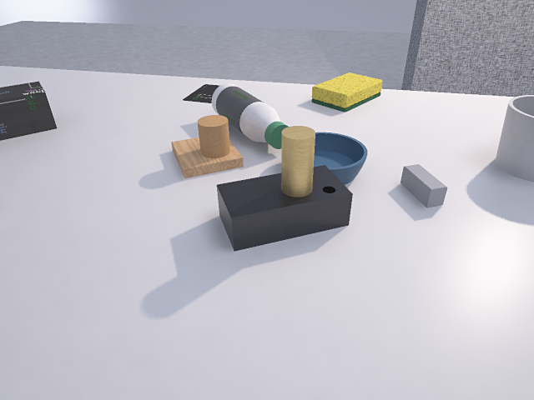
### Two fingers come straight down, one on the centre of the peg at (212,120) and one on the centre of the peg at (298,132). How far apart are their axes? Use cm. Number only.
14.7

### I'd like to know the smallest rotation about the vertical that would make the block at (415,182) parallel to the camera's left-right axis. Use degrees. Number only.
75

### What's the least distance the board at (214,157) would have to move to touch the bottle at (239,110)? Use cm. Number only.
1.9

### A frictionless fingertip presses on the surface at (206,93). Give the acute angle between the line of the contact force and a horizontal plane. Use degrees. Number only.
90

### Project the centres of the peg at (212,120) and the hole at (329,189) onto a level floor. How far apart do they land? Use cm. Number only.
16.6

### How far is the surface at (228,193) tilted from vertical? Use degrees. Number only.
90

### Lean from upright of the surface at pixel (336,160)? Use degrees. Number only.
90

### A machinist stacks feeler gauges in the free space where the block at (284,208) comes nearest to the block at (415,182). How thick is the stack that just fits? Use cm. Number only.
8.2

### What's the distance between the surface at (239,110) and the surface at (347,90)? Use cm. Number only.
18.8

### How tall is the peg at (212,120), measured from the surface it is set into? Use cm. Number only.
3.8

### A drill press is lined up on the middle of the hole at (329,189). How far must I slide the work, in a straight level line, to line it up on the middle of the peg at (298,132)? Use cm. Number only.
2.8

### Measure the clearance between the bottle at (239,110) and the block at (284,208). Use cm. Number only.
9.3

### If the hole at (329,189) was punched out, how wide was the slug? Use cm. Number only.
1.2

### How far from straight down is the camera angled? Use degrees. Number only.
56

